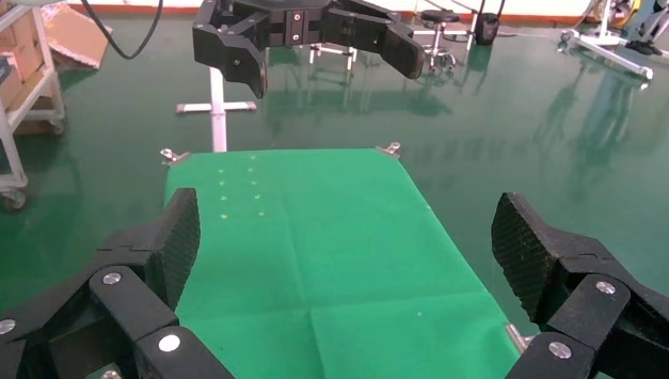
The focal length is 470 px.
Pick the nearer of point (258, 18) and point (37, 64). Point (258, 18).
What's farther from the viewpoint: point (41, 49) or point (370, 14)? Point (41, 49).
From this vantage point, how far off is point (14, 111)? Roughly 178.9 cm.
does point (86, 294) exceed 20 cm in distance from the camera No.
What's the range from the camera to point (349, 19)? Roughly 35.4 cm.
What's the 3D distance point (370, 14) to point (258, 18)? Roughly 8.8 cm.
